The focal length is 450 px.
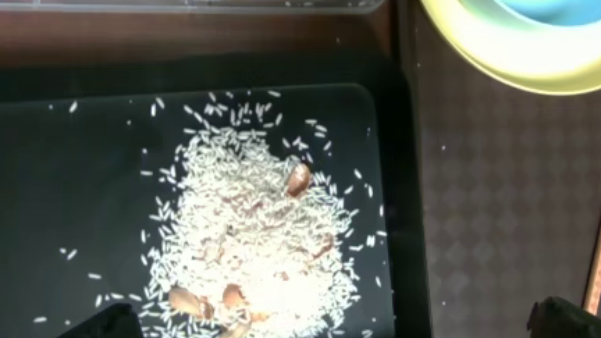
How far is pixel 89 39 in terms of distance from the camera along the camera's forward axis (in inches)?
10.40

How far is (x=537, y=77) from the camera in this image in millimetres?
275

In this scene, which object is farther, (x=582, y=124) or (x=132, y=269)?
(x=582, y=124)

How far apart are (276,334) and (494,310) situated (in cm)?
13.4

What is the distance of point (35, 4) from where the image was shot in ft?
0.857

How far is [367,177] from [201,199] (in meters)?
0.098

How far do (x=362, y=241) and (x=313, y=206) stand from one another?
3.6 centimetres

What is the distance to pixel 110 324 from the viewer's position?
86mm

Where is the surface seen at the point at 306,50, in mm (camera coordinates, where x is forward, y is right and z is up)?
(271, 4, 71)

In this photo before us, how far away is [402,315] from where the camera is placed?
0.866 ft

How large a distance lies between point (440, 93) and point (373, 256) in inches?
4.27

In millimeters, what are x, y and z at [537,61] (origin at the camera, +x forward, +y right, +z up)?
(279, 153, 69)

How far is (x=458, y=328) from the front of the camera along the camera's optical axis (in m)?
0.270

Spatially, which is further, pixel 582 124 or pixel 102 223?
pixel 582 124

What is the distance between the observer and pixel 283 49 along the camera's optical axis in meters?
0.270

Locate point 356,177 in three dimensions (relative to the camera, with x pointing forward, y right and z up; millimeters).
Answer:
(270, 34, -5)

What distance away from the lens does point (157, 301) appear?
259 millimetres

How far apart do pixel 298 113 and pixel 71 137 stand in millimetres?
128

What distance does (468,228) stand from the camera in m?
0.273

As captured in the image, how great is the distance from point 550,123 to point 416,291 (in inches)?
5.51
